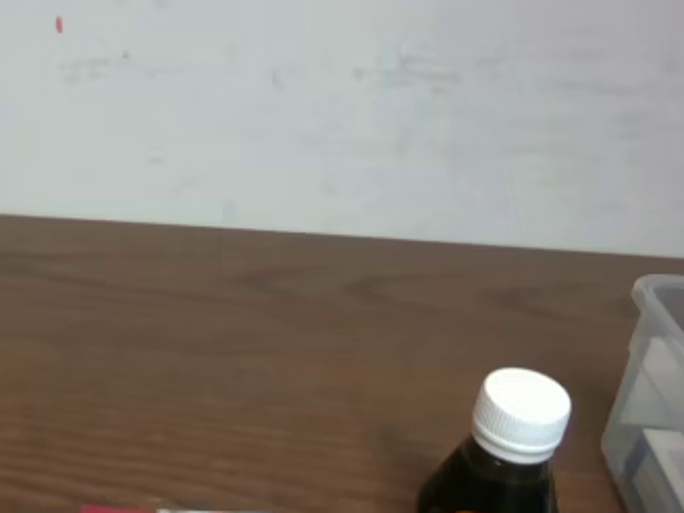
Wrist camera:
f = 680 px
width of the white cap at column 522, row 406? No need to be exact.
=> 1 inch
